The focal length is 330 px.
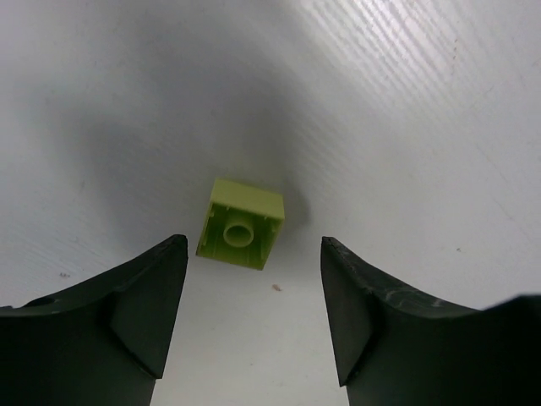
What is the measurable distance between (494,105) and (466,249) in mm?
79

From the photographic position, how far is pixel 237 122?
0.456ft

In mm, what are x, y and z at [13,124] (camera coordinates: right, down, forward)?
(-106, -34, 139)

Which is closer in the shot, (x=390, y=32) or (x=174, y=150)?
(x=390, y=32)

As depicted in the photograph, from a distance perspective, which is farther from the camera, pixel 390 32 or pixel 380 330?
pixel 390 32

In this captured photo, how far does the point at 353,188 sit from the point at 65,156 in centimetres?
13.2

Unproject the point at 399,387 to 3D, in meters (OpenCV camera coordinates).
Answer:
(0.028, 0.038, 0.068)

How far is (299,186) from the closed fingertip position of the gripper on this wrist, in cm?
3.5

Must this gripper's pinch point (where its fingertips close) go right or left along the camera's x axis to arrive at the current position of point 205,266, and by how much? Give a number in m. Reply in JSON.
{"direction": "left", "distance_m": 0.027}

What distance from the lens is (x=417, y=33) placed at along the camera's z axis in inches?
4.74

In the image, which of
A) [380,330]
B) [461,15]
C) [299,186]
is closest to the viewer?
[380,330]

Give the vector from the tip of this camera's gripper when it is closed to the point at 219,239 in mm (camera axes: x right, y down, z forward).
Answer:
(-15, -2, 1)

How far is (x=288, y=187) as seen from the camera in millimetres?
156

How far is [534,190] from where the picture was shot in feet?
0.517

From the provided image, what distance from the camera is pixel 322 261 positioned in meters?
0.142

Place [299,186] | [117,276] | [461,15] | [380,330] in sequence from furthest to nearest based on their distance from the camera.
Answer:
[299,186] → [461,15] → [117,276] → [380,330]

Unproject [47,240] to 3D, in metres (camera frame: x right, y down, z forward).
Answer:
(-0.114, 0.018, 0.173)

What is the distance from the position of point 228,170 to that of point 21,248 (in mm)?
123

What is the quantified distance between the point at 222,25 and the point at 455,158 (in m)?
0.114

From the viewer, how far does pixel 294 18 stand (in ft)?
0.387

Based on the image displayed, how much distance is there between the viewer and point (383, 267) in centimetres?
18.4

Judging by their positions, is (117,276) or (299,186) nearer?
(117,276)

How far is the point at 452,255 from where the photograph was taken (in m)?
0.180

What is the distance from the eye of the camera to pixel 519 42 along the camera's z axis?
12.2cm

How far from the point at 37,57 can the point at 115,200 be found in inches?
2.60

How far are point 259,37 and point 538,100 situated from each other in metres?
0.116

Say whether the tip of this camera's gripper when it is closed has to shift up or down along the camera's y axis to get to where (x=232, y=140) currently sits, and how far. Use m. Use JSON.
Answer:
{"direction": "up", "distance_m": 0.045}
